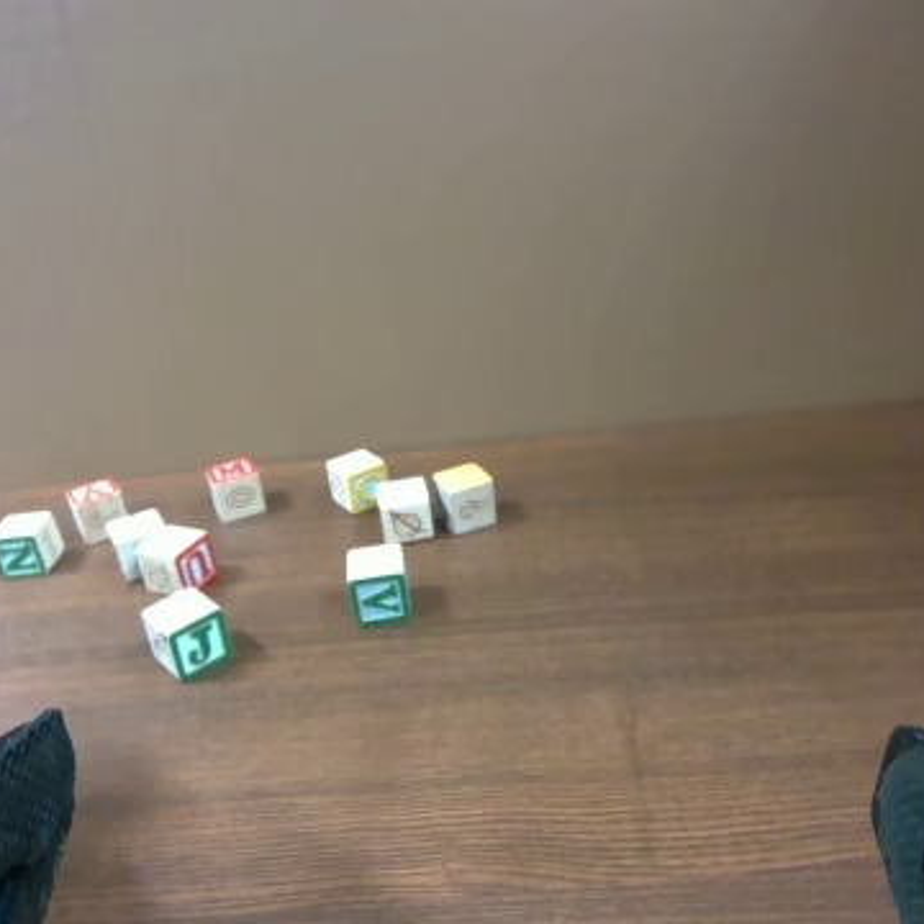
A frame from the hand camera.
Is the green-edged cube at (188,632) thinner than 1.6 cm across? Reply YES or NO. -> NO.
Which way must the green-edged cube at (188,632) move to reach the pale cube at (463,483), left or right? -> Right.
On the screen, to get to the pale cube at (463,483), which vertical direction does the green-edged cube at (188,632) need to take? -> Up.
